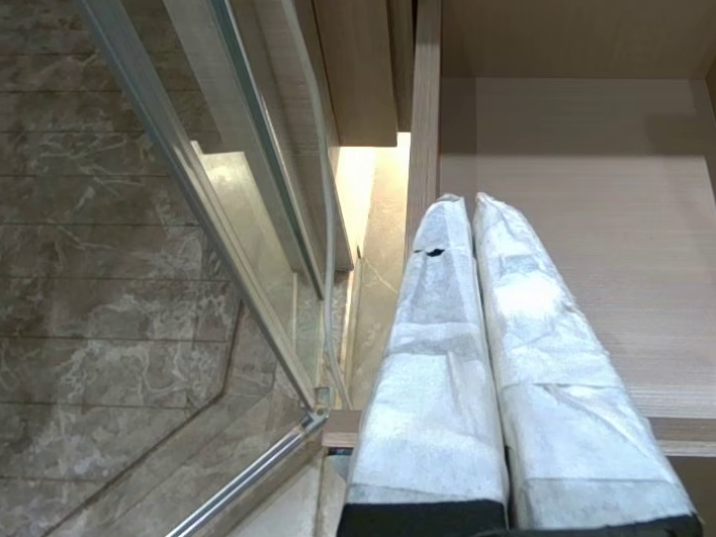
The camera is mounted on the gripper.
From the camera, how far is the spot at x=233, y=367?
Looks like 0.702 meters.

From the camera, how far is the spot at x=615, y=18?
Looks like 0.509 meters.

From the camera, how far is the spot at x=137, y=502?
Looks like 0.638 meters.

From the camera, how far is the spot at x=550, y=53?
Looks like 0.547 meters.

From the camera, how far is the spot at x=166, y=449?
Looks like 0.661 meters.

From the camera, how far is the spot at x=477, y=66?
Looks like 0.569 meters.

